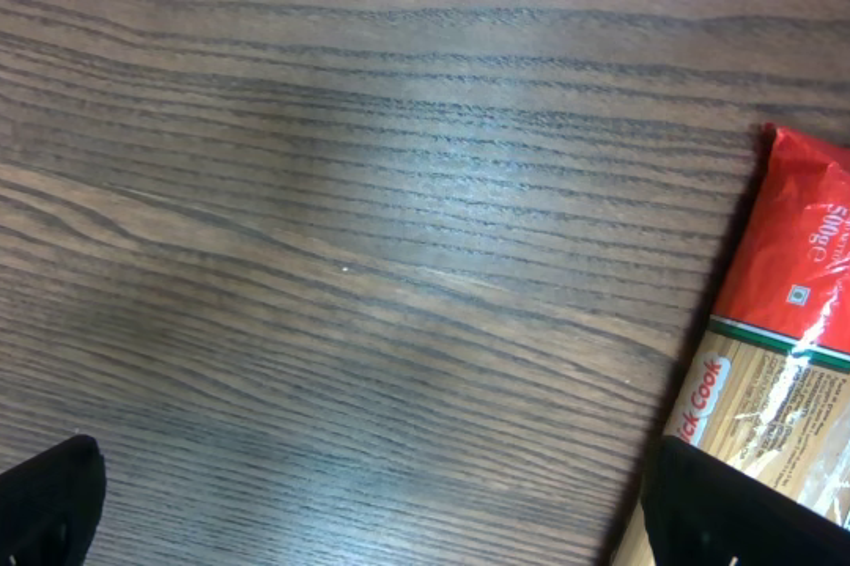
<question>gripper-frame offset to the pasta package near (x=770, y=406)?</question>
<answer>You'd move 0.134 meters to the right, 0.037 meters down and 0.061 meters forward.</answer>
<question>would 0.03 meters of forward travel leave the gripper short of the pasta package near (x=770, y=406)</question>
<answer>Yes.</answer>
